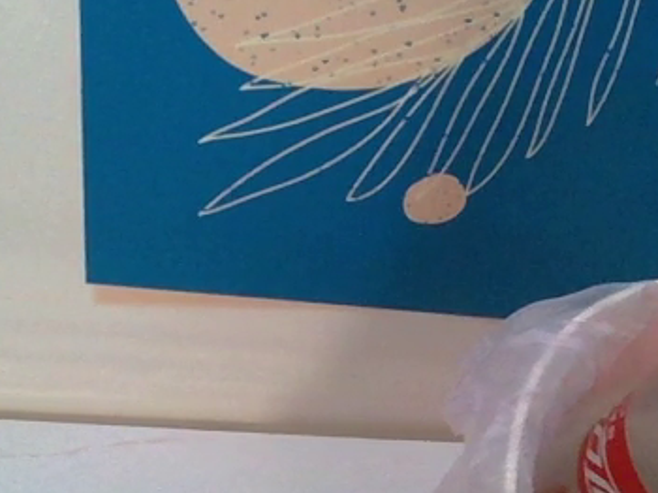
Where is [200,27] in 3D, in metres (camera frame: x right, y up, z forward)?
(-0.058, 0.098, 0.342)

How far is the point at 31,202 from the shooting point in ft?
1.297

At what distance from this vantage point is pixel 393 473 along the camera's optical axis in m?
0.526

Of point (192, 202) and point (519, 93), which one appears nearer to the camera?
point (519, 93)

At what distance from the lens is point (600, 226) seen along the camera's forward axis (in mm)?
439

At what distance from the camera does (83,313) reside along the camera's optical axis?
0.449 m

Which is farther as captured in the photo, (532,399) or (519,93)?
(519,93)

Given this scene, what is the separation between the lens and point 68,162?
1.253 ft

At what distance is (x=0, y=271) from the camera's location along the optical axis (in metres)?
0.424

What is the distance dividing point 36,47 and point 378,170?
0.176 m

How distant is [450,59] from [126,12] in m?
0.151

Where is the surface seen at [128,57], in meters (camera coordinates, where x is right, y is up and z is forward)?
(-0.092, 0.086, 0.348)

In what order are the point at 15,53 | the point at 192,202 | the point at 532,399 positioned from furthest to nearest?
the point at 192,202, the point at 15,53, the point at 532,399

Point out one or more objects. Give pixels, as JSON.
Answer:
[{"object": "red-labelled bottle", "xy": [619, 484]}]

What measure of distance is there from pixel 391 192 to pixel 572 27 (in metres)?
0.123

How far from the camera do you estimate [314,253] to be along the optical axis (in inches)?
17.09

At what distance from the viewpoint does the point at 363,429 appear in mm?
550

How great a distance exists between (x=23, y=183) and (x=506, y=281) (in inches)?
11.22
